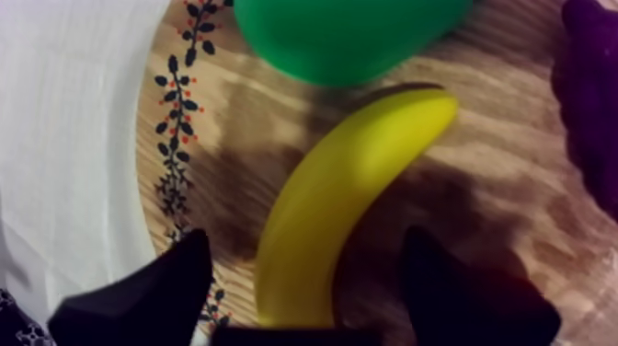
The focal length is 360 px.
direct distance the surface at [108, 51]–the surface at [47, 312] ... 25.2 centimeters
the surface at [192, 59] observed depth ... 14.7 centimeters
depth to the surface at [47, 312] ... 24.4 centimeters
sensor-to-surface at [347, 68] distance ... 10.8 centimeters
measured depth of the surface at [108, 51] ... 16.6 centimeters
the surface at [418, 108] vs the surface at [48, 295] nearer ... the surface at [418, 108]
